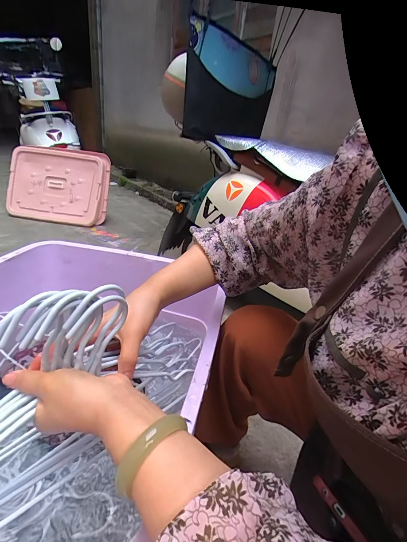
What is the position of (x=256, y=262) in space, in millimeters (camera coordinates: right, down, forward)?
(83, -13, 444)

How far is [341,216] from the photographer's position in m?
0.293

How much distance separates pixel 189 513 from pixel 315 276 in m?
0.252

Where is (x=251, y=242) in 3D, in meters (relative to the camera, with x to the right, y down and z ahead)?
(0.073, -0.043, 0.436)

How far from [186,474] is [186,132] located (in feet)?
4.001

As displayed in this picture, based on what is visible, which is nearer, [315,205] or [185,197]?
[315,205]

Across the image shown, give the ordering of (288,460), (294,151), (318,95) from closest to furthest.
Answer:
(288,460) < (294,151) < (318,95)

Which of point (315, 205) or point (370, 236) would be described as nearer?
point (370, 236)

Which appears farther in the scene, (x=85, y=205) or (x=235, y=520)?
(x=85, y=205)

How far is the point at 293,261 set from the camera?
15.47 inches

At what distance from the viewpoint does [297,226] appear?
0.349 m

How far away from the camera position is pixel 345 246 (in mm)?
289

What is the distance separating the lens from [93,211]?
7.348 ft

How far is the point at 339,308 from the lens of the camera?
0.269 meters

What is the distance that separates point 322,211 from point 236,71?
1.271 meters

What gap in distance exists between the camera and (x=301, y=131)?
1727 millimetres

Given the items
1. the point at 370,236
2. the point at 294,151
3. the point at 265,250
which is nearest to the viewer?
the point at 370,236

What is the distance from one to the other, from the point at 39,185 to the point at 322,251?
2.495 metres

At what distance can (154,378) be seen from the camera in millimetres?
669

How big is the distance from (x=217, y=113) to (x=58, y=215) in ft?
5.037

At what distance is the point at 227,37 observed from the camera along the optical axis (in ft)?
3.815

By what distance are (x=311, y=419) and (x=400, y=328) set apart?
1.043 ft

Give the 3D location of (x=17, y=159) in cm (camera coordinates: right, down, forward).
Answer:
(-146.0, -87.4, 223.5)
